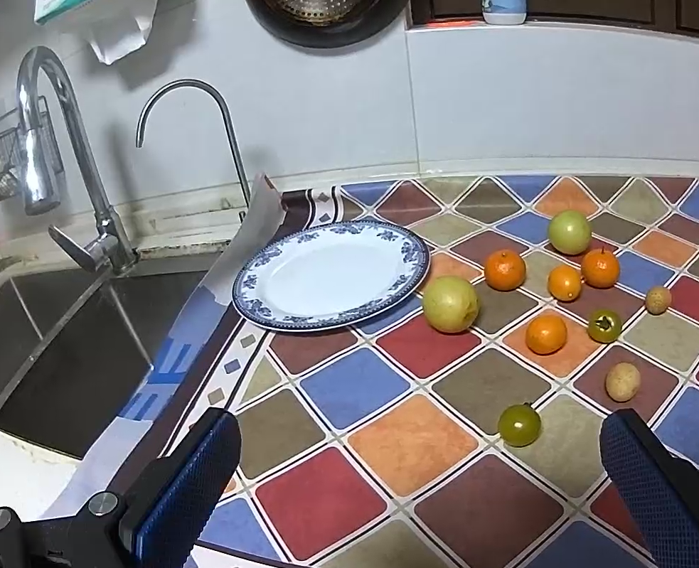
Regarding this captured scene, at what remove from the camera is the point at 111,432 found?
0.351 meters

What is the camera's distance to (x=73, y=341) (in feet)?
1.729

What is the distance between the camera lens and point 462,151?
1.877ft

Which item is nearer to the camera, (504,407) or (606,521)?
(606,521)

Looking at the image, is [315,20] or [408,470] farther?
[315,20]

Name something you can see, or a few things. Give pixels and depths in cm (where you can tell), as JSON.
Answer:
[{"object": "yellow-green apple", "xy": [450, 303], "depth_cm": 35.4}, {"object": "steel sink", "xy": [34, 352]}, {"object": "empty blue-rimmed plate", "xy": [331, 273], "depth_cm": 49.5}, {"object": "green apple", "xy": [569, 232], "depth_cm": 42.3}]

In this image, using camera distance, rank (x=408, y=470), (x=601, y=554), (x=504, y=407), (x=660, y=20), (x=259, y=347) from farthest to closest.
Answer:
(x=660, y=20) > (x=259, y=347) > (x=504, y=407) > (x=408, y=470) > (x=601, y=554)

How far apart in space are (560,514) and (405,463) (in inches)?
4.26

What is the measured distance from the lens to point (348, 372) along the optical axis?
0.361m

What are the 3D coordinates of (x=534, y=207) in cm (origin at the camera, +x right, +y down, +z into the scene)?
(24.7, -10.5, 54.6)

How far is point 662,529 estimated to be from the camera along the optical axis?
5.9 cm

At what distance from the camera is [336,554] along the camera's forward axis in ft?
0.745

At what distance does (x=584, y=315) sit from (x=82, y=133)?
28.00 inches

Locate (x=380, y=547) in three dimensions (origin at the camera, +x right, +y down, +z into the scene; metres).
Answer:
(0.013, 0.156, 0.226)

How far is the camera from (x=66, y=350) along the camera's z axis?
1.678 feet

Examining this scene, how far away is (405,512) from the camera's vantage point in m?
0.244

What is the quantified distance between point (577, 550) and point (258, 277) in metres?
0.422

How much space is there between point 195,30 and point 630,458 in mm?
678
